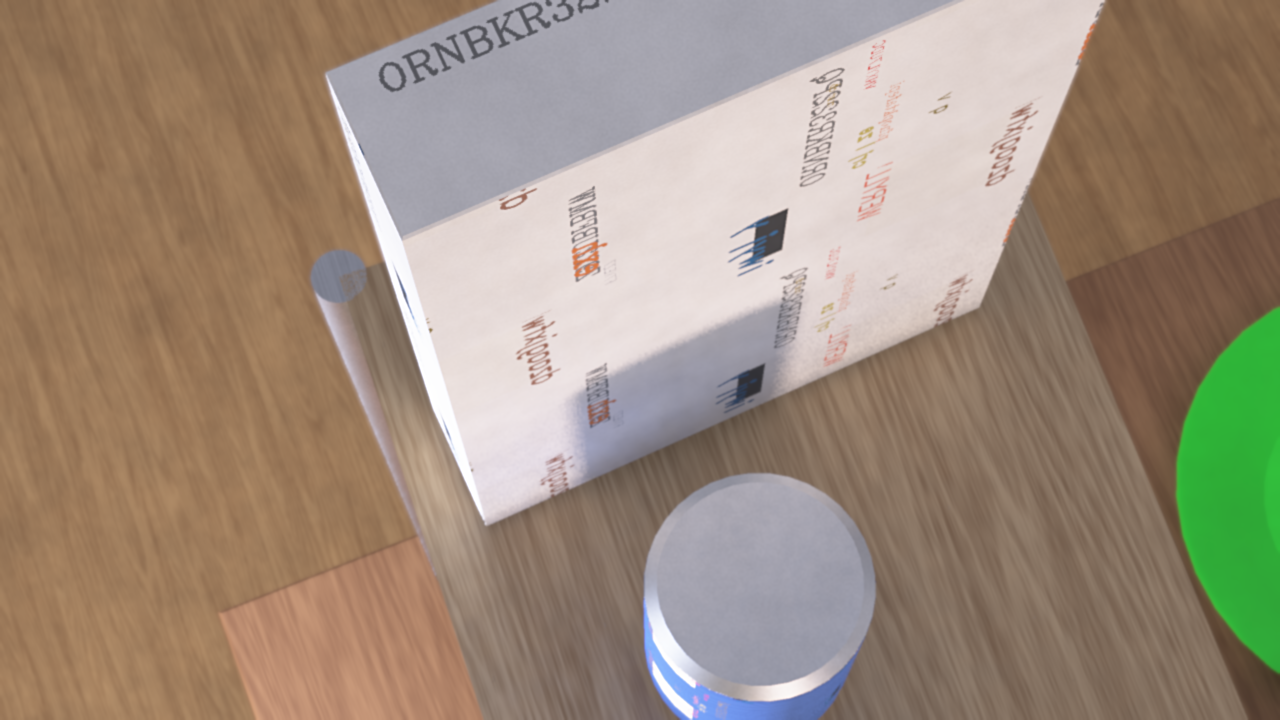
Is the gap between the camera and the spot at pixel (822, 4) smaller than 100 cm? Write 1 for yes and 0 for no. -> 1
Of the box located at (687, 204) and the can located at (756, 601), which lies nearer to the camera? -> Should be the box.
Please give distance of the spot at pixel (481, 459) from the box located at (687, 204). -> They're about 17.6 cm apart.
